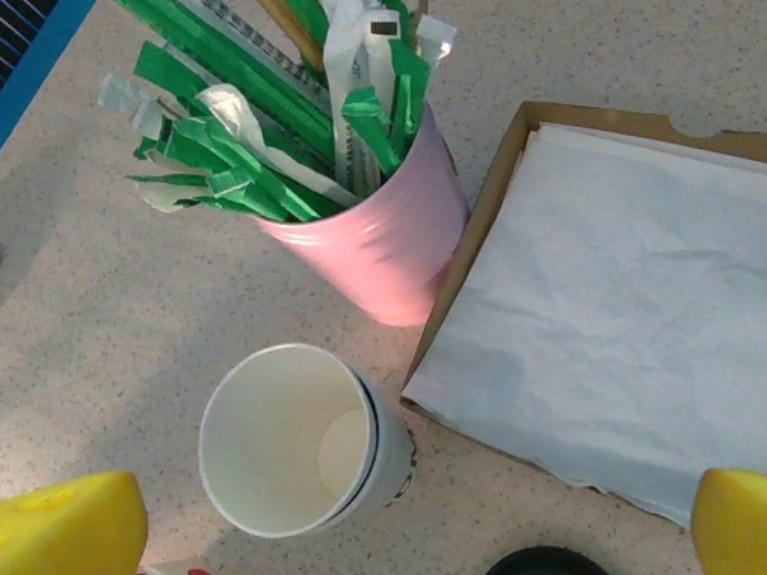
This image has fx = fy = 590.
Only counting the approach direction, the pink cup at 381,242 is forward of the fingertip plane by 21.2 cm.
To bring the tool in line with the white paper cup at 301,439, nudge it left.
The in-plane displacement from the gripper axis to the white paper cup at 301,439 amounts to 6.7 cm left and 17.0 cm down.
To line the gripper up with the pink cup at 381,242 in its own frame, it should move 1.6 cm left and 4.3 cm down.
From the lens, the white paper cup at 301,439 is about 35.5 cm away.
